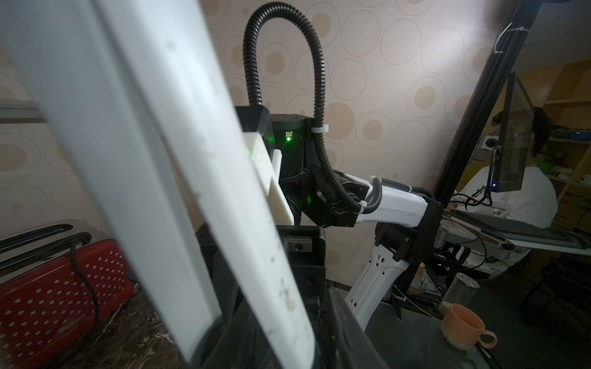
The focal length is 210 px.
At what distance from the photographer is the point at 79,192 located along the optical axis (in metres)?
0.600

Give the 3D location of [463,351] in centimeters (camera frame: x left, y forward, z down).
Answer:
(-52.4, 63.2, 48.2)

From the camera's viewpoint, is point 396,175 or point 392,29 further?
point 396,175

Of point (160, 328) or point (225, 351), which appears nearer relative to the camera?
point (225, 351)

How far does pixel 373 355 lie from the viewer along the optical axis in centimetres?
6.1

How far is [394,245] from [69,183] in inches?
33.26

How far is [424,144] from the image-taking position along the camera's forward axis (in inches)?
24.08

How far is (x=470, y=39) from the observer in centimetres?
52.4

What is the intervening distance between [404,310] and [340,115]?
67.3cm

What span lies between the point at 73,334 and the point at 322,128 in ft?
2.133

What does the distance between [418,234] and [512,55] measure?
474 millimetres

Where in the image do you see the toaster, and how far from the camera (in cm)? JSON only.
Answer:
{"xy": [58, 287], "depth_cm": 39.1}

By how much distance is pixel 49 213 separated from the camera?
1.778ft

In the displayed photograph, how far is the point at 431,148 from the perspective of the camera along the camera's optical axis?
0.612 m

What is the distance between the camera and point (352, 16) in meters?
0.546

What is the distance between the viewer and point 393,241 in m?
0.413

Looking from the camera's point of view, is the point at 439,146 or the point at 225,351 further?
the point at 439,146

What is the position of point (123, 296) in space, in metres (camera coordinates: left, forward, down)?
(0.442, 0.537, 0.276)
